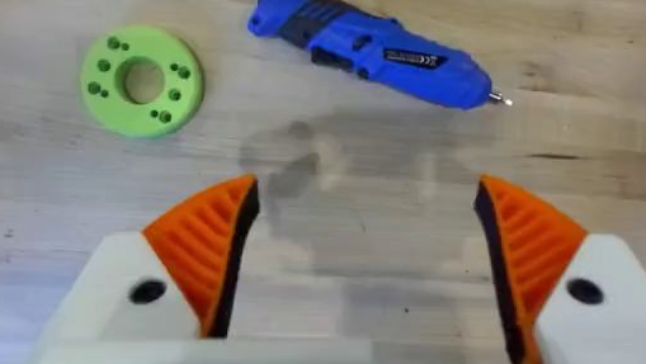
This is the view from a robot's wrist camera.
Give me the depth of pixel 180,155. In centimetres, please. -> 39.7 cm
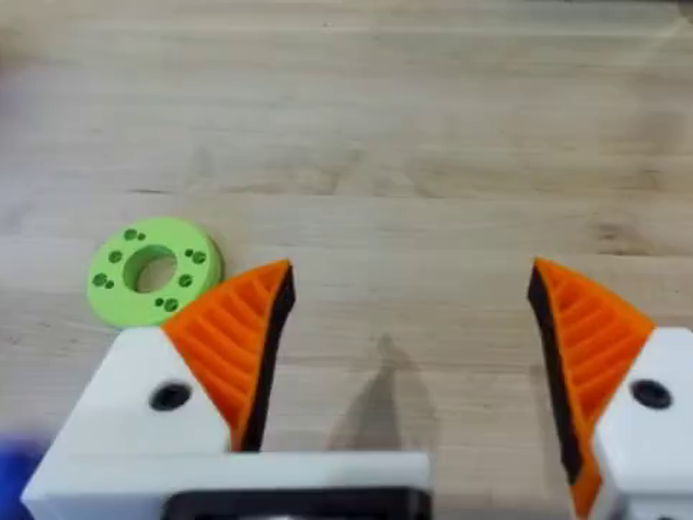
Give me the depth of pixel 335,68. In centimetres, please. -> 32.6 cm
